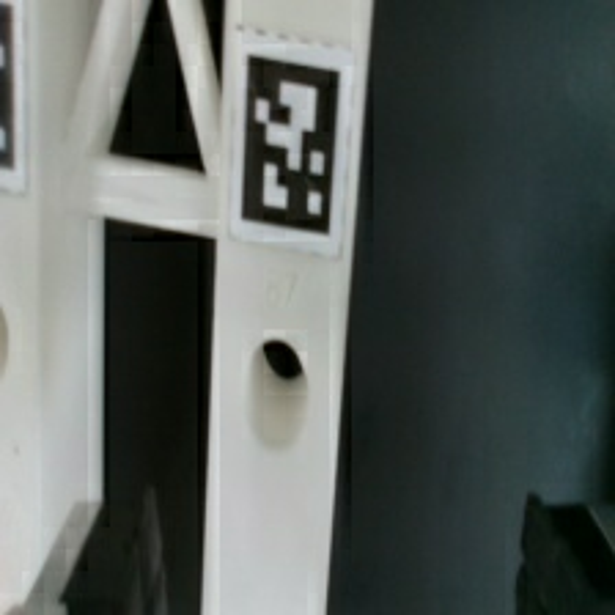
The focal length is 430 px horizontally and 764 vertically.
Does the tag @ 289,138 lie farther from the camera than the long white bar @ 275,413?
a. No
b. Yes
a.
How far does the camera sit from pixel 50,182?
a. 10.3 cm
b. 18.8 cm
a.
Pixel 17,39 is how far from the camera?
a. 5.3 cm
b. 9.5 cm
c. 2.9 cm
b.
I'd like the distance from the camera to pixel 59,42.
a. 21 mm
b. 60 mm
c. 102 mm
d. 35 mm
c.
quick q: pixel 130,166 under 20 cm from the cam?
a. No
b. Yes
b.
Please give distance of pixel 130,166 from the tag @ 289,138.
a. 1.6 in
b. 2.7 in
a.
